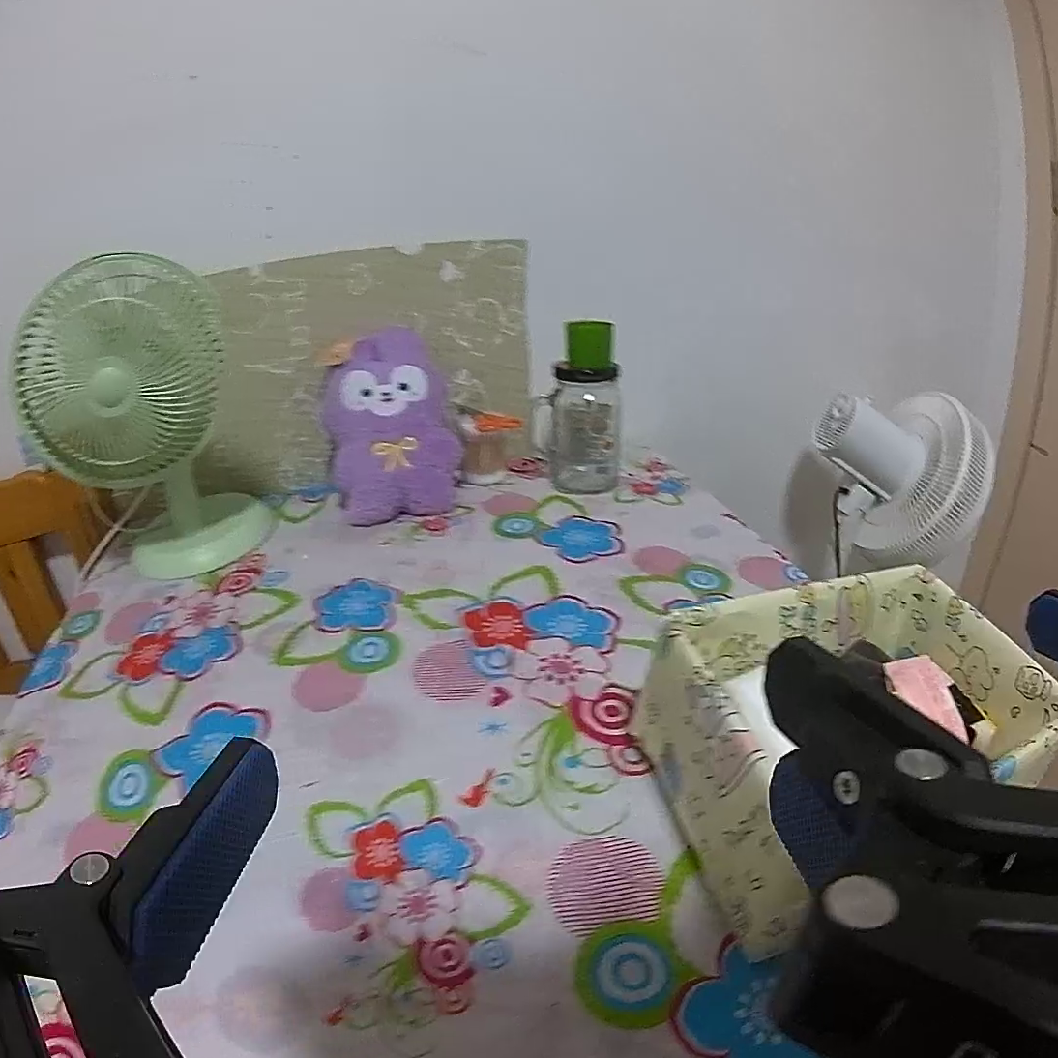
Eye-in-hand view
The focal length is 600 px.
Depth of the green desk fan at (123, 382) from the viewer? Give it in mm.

Depth: 390 mm.

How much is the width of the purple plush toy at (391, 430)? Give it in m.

My estimate is 0.135 m.

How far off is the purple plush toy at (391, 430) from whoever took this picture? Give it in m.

The depth is 0.592 m.

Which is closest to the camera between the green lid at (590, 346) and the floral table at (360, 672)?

The nearer one is the floral table.

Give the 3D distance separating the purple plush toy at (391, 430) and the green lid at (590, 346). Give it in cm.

Around 22.5 cm, point to point.

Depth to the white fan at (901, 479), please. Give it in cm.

It's roughly 71.6 cm from the lens.

